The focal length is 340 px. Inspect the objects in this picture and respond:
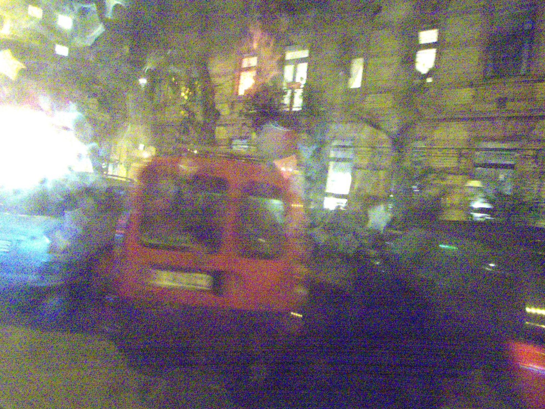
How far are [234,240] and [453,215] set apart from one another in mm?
9418

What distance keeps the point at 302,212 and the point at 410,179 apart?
5.02 metres

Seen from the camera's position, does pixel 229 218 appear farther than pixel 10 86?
No

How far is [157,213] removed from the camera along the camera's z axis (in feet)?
8.83

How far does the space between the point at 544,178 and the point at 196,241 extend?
990 cm

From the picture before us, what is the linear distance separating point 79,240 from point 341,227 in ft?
17.4

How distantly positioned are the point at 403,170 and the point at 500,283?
6600 millimetres

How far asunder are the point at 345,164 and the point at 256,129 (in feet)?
32.5

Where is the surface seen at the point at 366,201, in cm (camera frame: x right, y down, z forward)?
(325, -10, 1147)

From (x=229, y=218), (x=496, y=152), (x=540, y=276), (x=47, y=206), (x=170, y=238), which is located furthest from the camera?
(x=496, y=152)

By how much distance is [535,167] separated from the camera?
8.92 meters

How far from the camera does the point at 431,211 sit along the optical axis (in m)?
5.28

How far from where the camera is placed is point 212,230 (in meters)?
2.47

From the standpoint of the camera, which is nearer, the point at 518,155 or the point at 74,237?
the point at 74,237

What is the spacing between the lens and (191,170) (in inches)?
102

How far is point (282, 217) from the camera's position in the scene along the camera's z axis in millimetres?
2570

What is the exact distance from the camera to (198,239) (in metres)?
2.90

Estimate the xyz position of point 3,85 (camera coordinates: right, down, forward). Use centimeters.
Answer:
(-2514, -1072, 3244)

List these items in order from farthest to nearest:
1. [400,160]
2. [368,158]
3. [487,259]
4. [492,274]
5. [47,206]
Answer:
1. [368,158]
2. [400,160]
3. [47,206]
4. [487,259]
5. [492,274]

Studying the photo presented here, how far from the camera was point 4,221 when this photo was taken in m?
3.59

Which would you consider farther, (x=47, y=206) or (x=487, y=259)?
(x=47, y=206)

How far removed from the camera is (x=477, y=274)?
78.1 inches

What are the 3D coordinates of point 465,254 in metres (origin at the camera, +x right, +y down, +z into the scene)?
(1.35, 0.34, 2.31)
